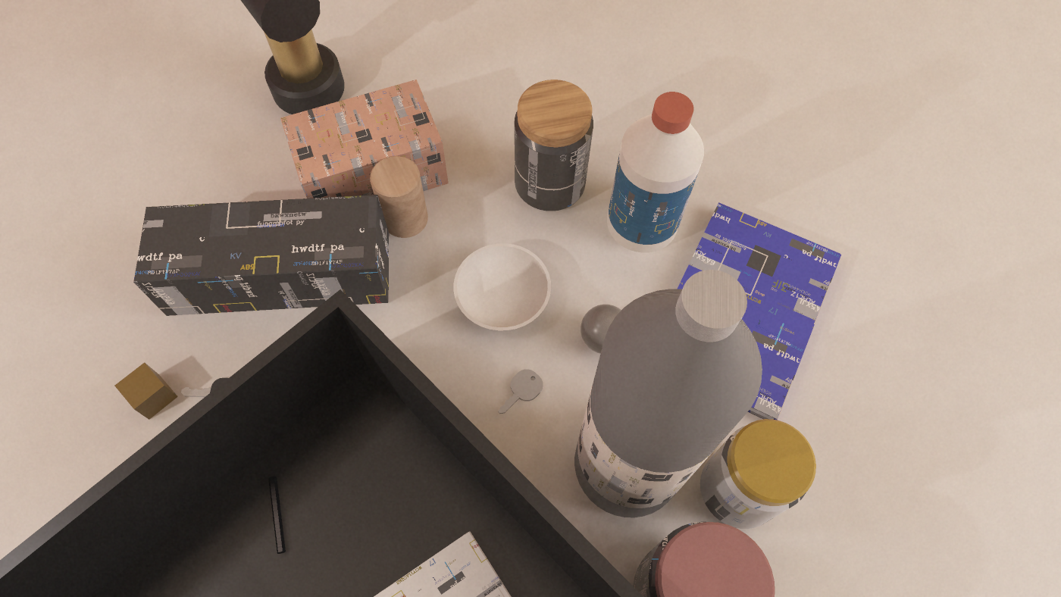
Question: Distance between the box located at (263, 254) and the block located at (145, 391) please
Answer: 14.4 centimetres

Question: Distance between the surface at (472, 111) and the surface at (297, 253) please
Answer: 25.2 centimetres

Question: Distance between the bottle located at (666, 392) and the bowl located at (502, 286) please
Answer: 32.7 centimetres

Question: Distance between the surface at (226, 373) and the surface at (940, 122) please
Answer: 73.2 centimetres

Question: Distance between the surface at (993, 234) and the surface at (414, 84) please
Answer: 56.4 centimetres

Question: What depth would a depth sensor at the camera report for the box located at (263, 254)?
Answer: 64.0 centimetres

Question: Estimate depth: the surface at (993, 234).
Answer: 73.7 centimetres

